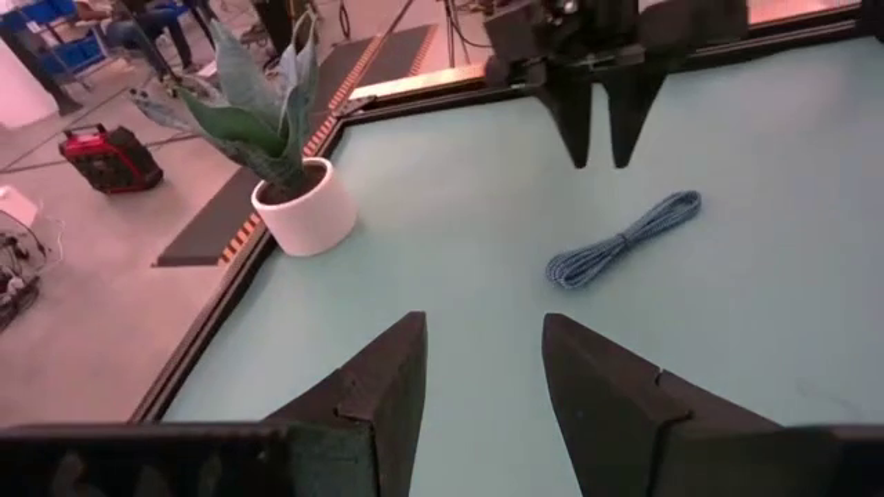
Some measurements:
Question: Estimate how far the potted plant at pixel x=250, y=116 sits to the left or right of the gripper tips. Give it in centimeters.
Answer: 19.3 centimeters left

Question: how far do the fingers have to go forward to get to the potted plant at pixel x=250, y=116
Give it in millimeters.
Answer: 334 millimeters

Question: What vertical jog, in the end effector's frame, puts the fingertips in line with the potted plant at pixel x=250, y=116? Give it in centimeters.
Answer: 3.3 centimeters up

